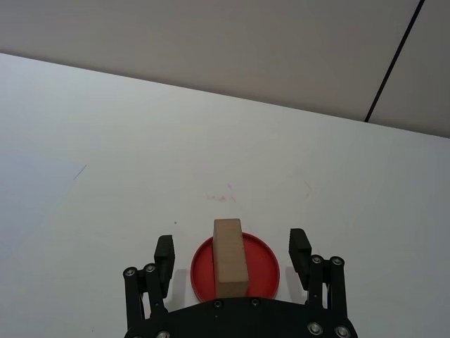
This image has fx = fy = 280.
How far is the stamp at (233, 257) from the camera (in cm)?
19.0
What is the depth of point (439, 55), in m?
0.317
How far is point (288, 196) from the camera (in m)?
0.283
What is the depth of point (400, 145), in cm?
35.2
